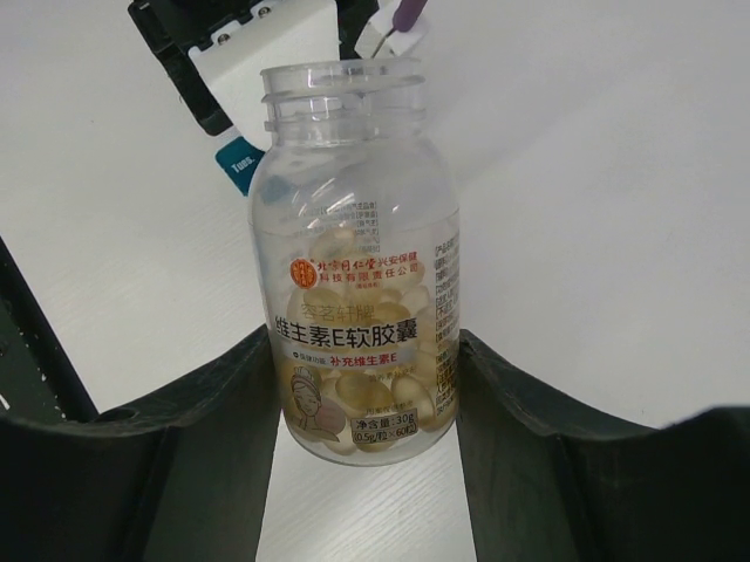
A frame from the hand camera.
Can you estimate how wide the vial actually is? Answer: approx. 4.6 centimeters
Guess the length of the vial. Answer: approx. 9.0 centimeters
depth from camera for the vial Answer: approx. 9.3 centimeters
